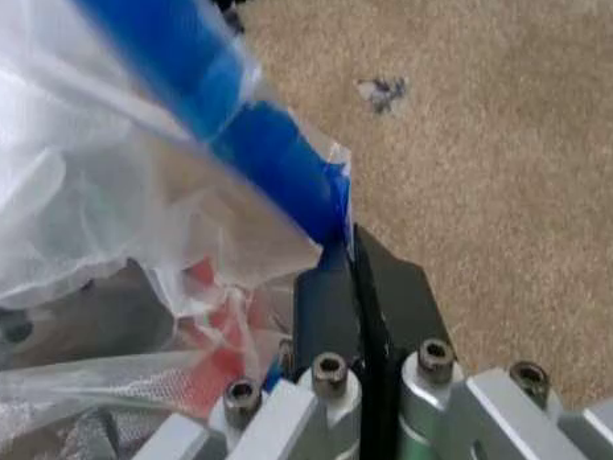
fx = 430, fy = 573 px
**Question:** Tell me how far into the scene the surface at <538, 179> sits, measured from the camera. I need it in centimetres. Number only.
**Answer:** 34.3

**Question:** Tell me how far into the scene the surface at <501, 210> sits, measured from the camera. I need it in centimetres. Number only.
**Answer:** 34.2

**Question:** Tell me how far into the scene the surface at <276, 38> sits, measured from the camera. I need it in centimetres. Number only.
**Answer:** 45.4

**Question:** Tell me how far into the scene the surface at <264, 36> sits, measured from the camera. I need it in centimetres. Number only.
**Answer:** 45.9

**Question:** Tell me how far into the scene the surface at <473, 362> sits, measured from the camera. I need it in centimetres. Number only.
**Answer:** 31.4

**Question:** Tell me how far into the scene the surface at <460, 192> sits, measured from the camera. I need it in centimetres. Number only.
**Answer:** 35.6

